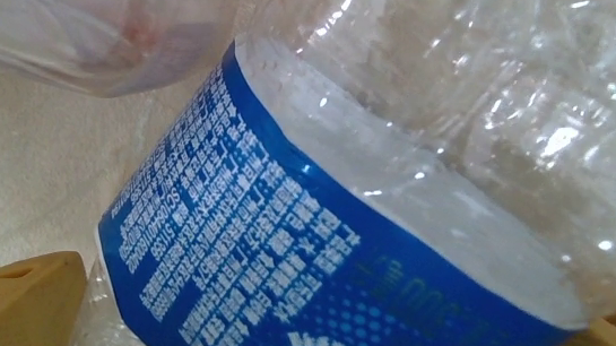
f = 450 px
Q: If a robot mixed up left and right and fetched what it thought was the right one of the blue label located at (256, 275) and the crushed blue-labelled bottle located at (391, 198) in this image, which would it bring, the blue label located at (256, 275) or the crushed blue-labelled bottle located at (391, 198)?
A: The blue label
Q: If the robot clears objects from right to left in the image, which does it pick first, the crushed blue-labelled bottle located at (391, 198) or the blue label located at (256, 275)?
A: The crushed blue-labelled bottle
